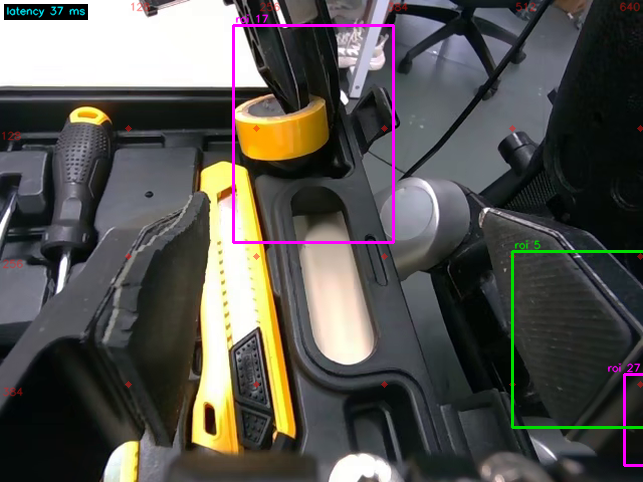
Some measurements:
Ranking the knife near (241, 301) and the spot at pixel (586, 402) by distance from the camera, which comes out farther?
the knife near (241, 301)
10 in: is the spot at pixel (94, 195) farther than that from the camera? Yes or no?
no
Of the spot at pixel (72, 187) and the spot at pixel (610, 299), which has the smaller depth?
the spot at pixel (610, 299)
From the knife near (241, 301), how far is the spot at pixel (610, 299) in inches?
5.1 in
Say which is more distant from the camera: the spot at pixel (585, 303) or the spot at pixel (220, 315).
the spot at pixel (220, 315)
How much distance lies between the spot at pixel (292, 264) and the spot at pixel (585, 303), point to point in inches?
4.8 in
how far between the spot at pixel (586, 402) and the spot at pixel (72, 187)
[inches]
8.0 in
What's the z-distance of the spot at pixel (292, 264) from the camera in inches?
6.9 in
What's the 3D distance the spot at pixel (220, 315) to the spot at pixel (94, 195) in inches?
3.4 in
